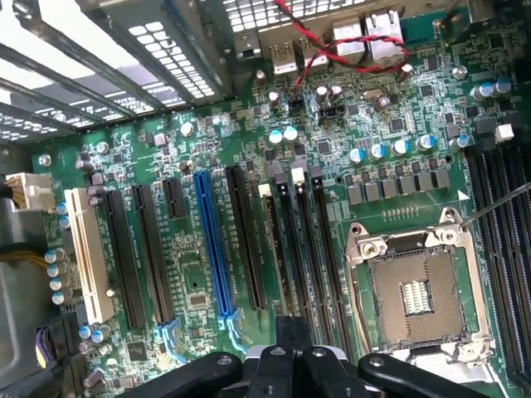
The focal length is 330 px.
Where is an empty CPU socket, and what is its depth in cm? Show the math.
Location: (414, 289)
Opposite edges: (409, 253), (424, 345)
Apparent size = sqrt((424 - 409)^2 + (345 - 253)^2) = 93 px
Actual size ≈ 5.7 cm
Distance = focal length * actual size / apparent size = 330 * 5.7 / 93 = 20.2 cm
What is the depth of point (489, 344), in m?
0.19
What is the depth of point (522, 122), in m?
0.19
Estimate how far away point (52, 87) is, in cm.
15.1
